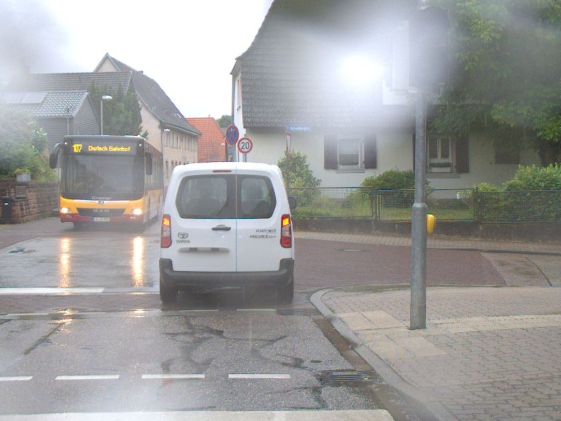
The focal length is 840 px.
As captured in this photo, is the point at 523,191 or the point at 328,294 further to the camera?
the point at 523,191

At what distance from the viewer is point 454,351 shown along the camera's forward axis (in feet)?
25.2

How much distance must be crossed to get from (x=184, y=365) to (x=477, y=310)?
3.56 metres

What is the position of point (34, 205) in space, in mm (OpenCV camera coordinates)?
(-9450, -170, 31844)

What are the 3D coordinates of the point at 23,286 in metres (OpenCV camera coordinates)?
(-3.91, 1.10, 12.59)

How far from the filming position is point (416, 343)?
808cm

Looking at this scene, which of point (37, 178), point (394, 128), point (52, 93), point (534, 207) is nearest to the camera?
point (534, 207)

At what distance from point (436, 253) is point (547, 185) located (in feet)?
16.7

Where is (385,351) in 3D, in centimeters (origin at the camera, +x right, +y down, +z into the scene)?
(97, 124, 788)

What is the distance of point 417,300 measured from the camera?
11.1m

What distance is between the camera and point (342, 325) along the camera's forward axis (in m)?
9.25

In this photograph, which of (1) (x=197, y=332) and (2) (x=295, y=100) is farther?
(2) (x=295, y=100)

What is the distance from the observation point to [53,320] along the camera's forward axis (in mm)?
9828

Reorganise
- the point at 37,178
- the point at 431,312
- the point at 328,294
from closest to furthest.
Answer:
the point at 431,312 → the point at 328,294 → the point at 37,178

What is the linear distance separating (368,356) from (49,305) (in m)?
4.97

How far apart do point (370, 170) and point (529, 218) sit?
11.4 m

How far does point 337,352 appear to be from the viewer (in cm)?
781

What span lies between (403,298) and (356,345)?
3049mm

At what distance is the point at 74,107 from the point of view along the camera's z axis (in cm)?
4955

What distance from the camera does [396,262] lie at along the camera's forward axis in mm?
16371

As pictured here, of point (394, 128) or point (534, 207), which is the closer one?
point (534, 207)

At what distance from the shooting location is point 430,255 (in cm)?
1796

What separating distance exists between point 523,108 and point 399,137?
7182mm
